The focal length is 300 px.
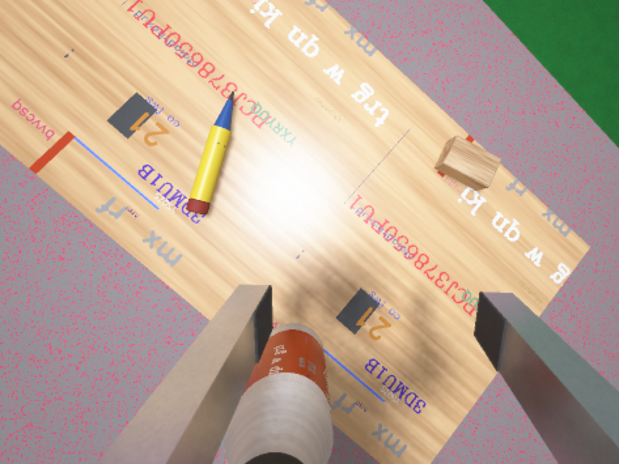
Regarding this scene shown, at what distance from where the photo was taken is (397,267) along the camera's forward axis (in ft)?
0.762

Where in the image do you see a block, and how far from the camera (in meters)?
(467, 164), 0.211 meters

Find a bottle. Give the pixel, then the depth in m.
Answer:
[279,435], 0.120 m

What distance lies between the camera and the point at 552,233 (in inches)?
9.05

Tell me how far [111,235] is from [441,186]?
9.73 inches

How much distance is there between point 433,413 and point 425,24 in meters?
0.311

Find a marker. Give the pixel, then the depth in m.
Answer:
(211, 161), 0.220 m

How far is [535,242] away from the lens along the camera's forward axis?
0.230 m

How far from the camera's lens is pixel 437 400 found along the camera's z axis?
232mm

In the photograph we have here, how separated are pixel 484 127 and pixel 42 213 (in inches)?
13.24

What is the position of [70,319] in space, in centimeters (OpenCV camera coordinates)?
(-16.0, 5.9, 23.7)

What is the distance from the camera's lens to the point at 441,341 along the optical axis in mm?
232

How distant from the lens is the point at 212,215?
234 millimetres

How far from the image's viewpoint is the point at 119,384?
0.775ft

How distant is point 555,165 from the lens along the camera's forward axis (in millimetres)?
230

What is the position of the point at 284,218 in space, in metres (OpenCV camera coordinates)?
(-0.016, -0.010, 0.233)
